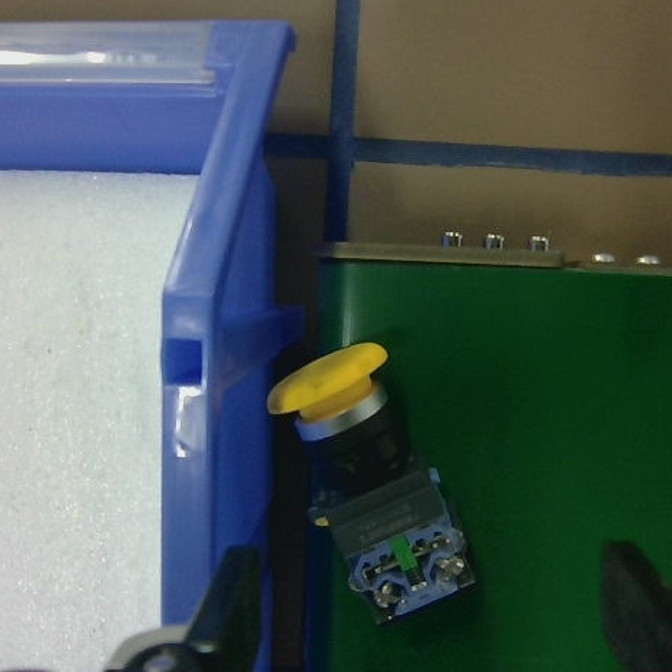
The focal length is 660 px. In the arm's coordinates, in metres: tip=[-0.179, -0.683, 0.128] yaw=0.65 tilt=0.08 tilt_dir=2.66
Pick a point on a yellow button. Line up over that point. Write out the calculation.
Yellow button: pixel (324, 389)
Going straight down, the gripper lands at: (421, 505)
Gap right in the picture: about -0.029 m
Gap up in the picture: about 0.038 m
Picture right, in the arm's axes = (cos(yaw), sin(yaw)) = (cos(0.65), sin(0.65)) = (0.796, 0.605)
Picture up, in the arm's axes = (-sin(yaw), cos(yaw)) = (-0.605, 0.796)
Move = gap right * picture right + gap up * picture up = -0.029 * (0.796, 0.605) + 0.038 * (-0.605, 0.796) = (-0.046, 0.013) m
Target = tip + move = (-0.179, -0.683) + (-0.046, 0.013) = (-0.225, -0.670) m
Distance to move = sqrt((-0.046)^2 + 0.013^2) = 0.048 m
Lined up before moving (within 0.02 m)? 0.048 >= 0.02, so no
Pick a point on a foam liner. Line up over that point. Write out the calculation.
Foam liner: pixel (42, 267)
Going straight down, the gripper lands at: (421, 505)
Gap right in the picture: about -0.146 m
Gap up in the picture: about 0.082 m
Picture right, in the arm's axes = (cos(yaw), sin(yaw)) = (cos(0.65), sin(0.65)) = (0.796, 0.605)
Picture up, in the arm's axes = (-sin(yaw), cos(yaw)) = (-0.605, 0.796)
Move = gap right * picture right + gap up * picture up = -0.146 * (0.796, 0.605) + 0.082 * (-0.605, 0.796) = (-0.166, -0.023) m
Target = tip + move = (-0.179, -0.683) + (-0.166, -0.023) = (-0.345, -0.706) m
Distance to move = sqrt((-0.166)^2 + (-0.023)^2) = 0.168 m
Lined up before moving (within 0.02 m)? 0.168 >= 0.02, so no
